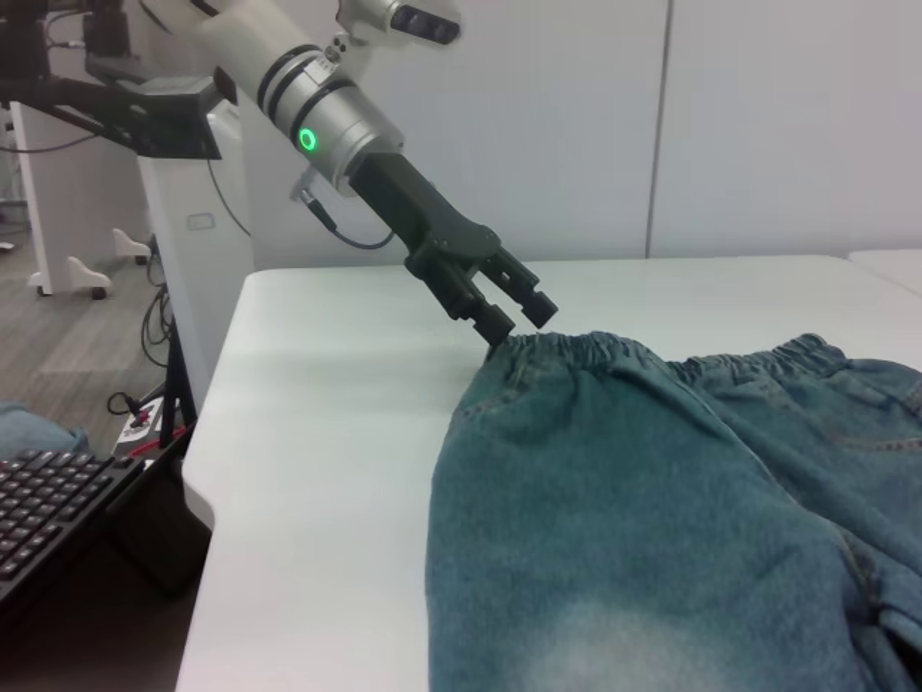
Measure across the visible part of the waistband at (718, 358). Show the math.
Actual span ≈ 23.0 cm
Opposite edges: (500, 357), (847, 359)
Apparent span = √((847 − 500)² + (359 − 357)²) = 347 px
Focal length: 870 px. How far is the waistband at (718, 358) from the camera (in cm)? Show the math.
Distance = focal length × actual span / apparent span = 870 × 23.0 / 347 = 57.7 cm
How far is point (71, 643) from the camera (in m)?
0.64
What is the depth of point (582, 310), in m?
0.72
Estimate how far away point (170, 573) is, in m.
0.71
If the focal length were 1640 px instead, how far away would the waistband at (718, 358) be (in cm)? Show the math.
Distance = focal length × actual span / apparent span = 1640 × 23.0 / 347 = 108.7 cm
